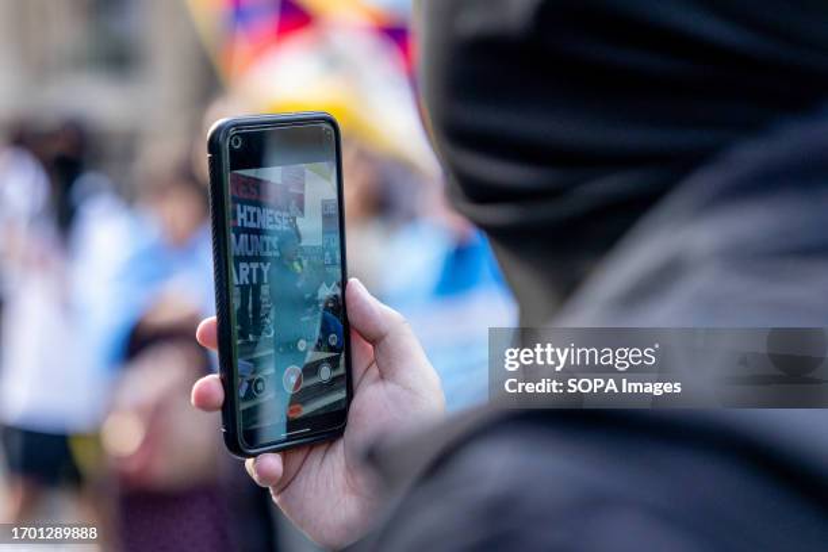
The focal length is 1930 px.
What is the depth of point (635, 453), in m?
0.59
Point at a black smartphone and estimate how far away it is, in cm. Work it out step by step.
Position in the image: (279, 280)
Edge pixels: (273, 115), (284, 448)
Apparent size = √((284 - 273)² + (448 - 115)²) = 333 px
Physical size ≈ 15.2 cm
Depth = focal length · physical size / apparent size = 1930 · 15.2 / 333 = 88.1 cm
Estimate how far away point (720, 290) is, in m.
0.62
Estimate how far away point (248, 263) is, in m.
0.86
